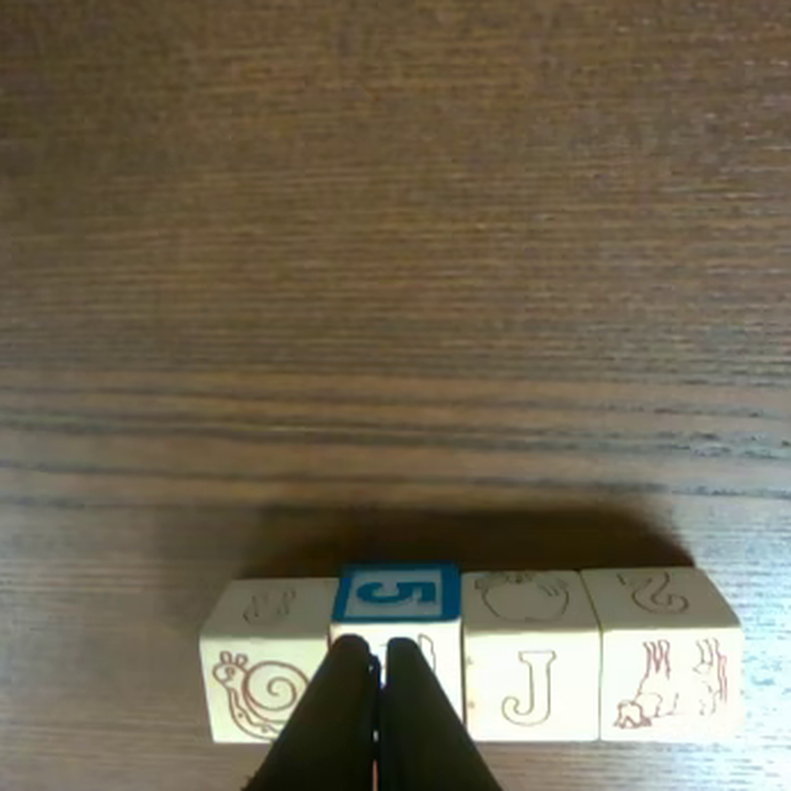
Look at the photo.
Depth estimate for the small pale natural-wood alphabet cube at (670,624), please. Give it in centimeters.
16.2cm.
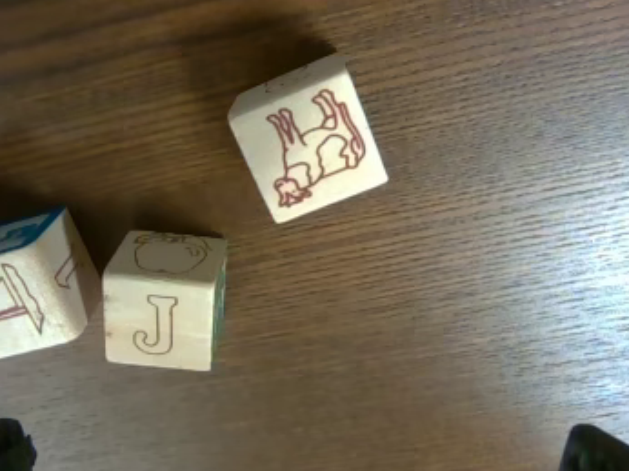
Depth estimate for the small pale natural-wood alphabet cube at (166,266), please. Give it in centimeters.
16.2cm.
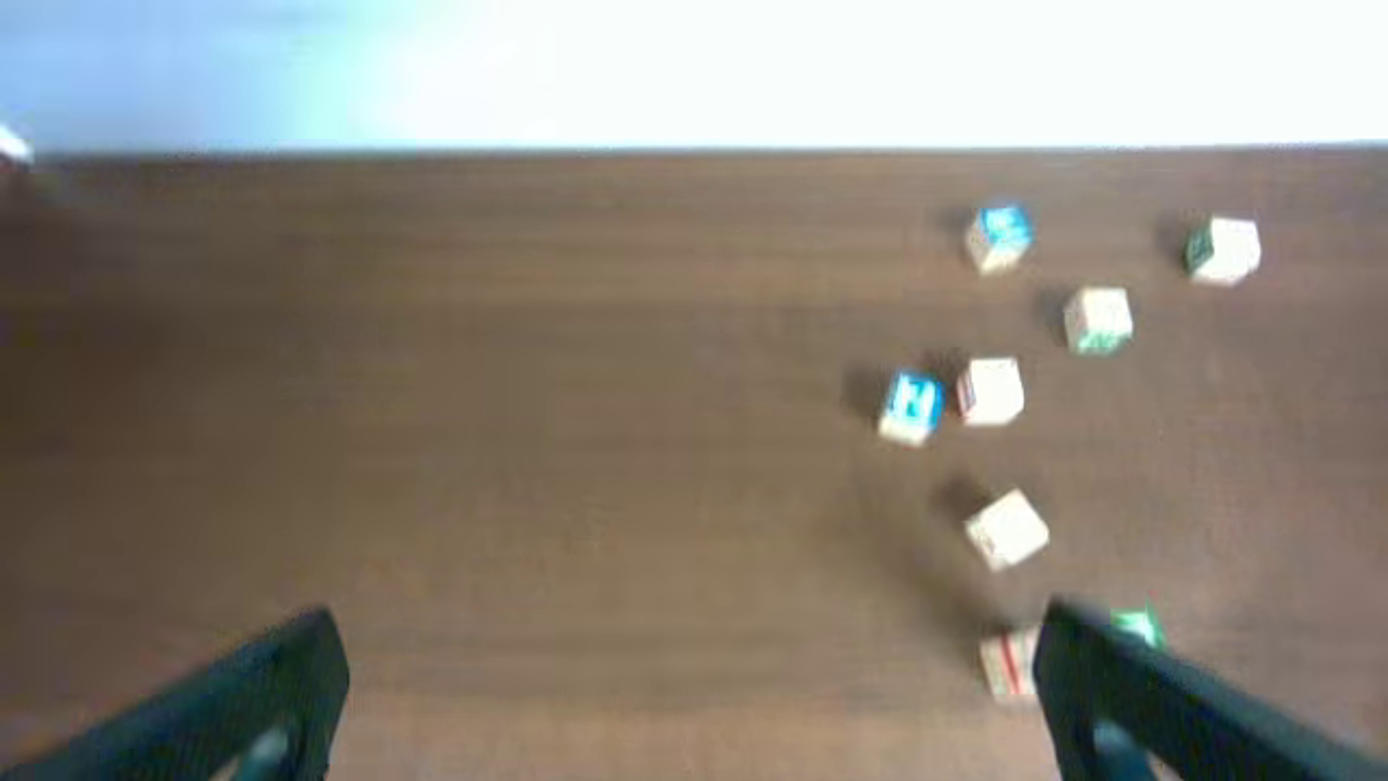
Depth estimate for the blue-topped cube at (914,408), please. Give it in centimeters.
44.8cm.
